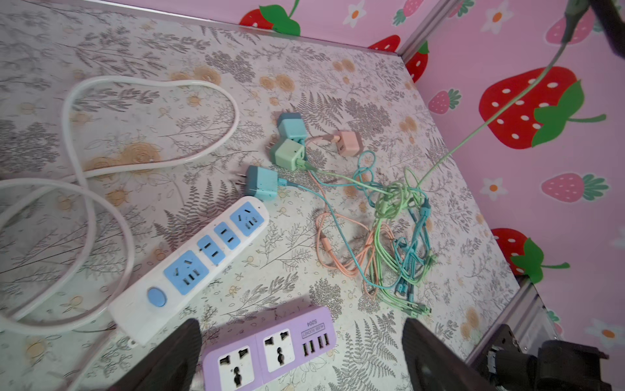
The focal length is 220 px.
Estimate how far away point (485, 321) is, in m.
0.457
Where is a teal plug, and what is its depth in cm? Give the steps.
Position in the image: (261, 183)
Opposite edges: (256, 197), (267, 168)
Size in pixels = √((267 − 256)² + (197 − 168)²) = 31 px
Actual size ≈ 4.3 cm
Distance from the camera = focal length × actual size ÷ size in pixels = 220 × 4.3 ÷ 31 = 30.5 cm
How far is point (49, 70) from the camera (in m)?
0.269
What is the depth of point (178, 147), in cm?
30.5
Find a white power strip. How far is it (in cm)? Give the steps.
Position in the image: (159, 295)
Opposite edges: (176, 249), (208, 283)
Size in pixels = √((208 − 176)² + (283 − 249)²) = 47 px
Actual size ≈ 5.0 cm
Distance from the camera = focal length × actual size ÷ size in pixels = 220 × 5.0 ÷ 47 = 23.4 cm
